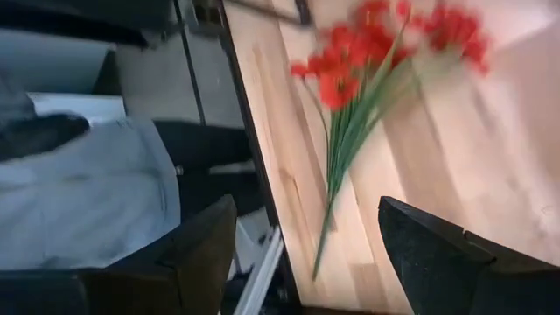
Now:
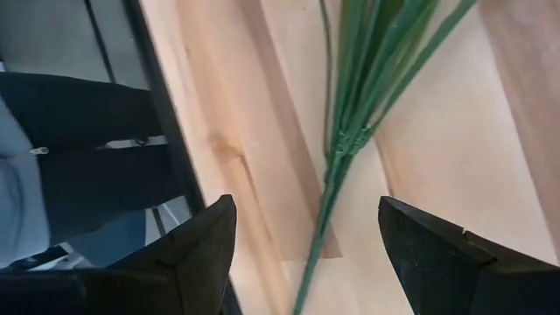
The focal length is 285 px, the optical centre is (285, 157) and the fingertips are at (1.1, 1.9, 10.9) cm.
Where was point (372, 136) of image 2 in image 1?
[348, 173]
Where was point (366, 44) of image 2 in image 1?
[340, 129]
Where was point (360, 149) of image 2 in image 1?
[343, 178]
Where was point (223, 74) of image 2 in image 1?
[287, 140]
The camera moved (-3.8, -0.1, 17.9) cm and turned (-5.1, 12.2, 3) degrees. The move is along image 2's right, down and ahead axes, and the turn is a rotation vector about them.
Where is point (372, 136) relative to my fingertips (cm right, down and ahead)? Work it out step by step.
In image 1: (348, 173)
Lens distortion: small
With the camera's turn undone = (348, 173) rotated by (5.1, -12.2, -3) degrees = (286, 146)
Disparity in x = 286 - 372 = -86 px
Pixels from centre = 286 - 285 = 1 px
Depth = (focal length · move right - pixels from centre · move ahead) / disparity = (285 · (-3.8) - 1 · 17.9) / (-86) = (-1083 - 17.9) / (-86) = -1100.9 / (-86) = 12.8 cm
Right of the camera = (x - centre x) · depth / focal length = (372 - 285) · 12.8 / 285 = 3.9 cm
Down from the camera = (y - centre y) · depth / focal length = (136 - 157) · 12.8 / 285 = -0.9 cm
From the fingertips = (right, down, depth) - fingertips = (3.9, -0.9, 12.8) - (1.1, 1.9, 10.9) = (2.8, -2.8, 1.9) cm
Between the fingers? no
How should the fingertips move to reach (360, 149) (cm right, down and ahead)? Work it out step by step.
In image 1: (343, 178)
Lens distortion: small
With the camera's turn undone = (343, 178) rotated by (5.1, -12.2, -3) degrees = (282, 151)
Disparity in x = 282 - 360 = -78 px
Pixels from centre = 282 - 285 = -3 px
Depth = (focal length · move right - pixels from centre · move ahead) / disparity = (285 · (-3.8) - (-3) · 17.9) / (-78) = (-1083 - (-53.7)) / (-78) = -1029.3 / (-78) = 13.2 cm
Right of the camera = (x - centre x) · depth / focal length = (360 - 285) · 13.2 / 285 = 3.5 cm
Down from the camera = (y - centre y) · depth / focal length = (149 - 157) · 13.2 / 285 = -0.4 cm
From the fingertips = (right, down, depth) - fingertips = (3.5, -0.4, 13.2) - (1.1, 1.9, 10.9) = (2.4, -2.3, 2.3) cm
Between the fingers? no
